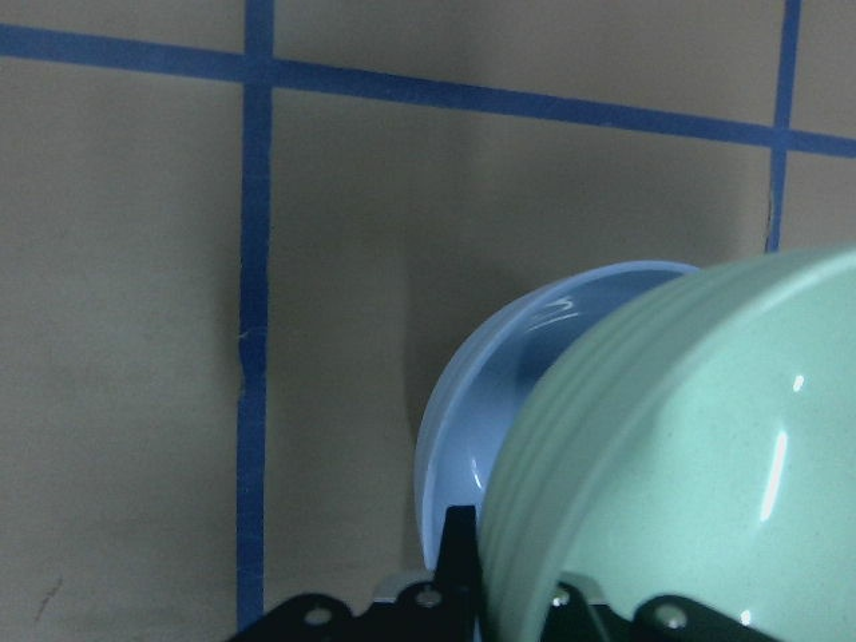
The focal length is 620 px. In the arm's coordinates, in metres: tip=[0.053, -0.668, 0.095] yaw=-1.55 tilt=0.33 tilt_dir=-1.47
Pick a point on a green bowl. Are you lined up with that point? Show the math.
Green bowl: pixel (678, 458)
Going straight down, the gripper lands at: (388, 448)
Offset right in the image ≈ 0.053 m
Offset up in the image ≈ 0.020 m
Image right, in the arm's axes = (cos(yaw), sin(yaw)) = (cos(-1.55), sin(-1.55)) = (0.021, -1.000)
Image up, in the arm's axes = (-sin(yaw), cos(yaw)) = (1.000, 0.021)
Move = offset right × image right + offset up × image up = 0.053 × (0.021, -1.000) + 0.020 × (1.000, 0.021) = (0.021, -0.053) m
Goal = tip + move = (0.053, -0.668) + (0.021, -0.053) = (0.074, -0.721) m
Length of the move = √(0.021² + (-0.053)²) = 0.057 m
Lined up (within 0.02 m)? 0.057 ≥ 0.02, so no
